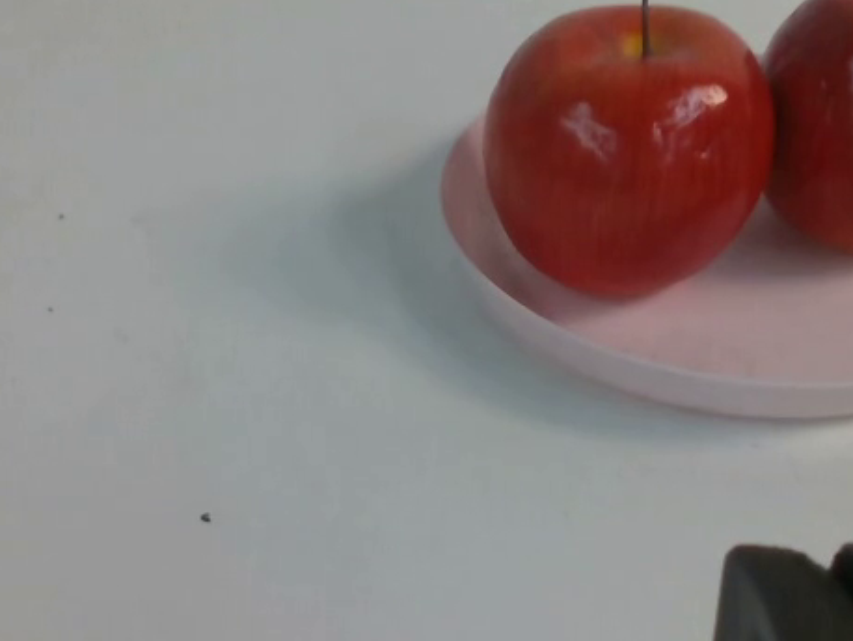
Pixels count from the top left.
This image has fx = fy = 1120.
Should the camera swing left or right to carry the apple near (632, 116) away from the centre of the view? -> Left
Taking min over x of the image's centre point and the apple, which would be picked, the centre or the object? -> The centre
